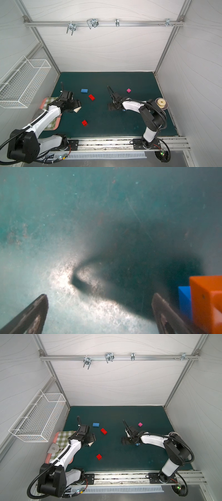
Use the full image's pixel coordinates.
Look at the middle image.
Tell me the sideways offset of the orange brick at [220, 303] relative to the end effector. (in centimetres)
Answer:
6.2 cm right
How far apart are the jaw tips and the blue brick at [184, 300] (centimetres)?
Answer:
about 6.9 cm
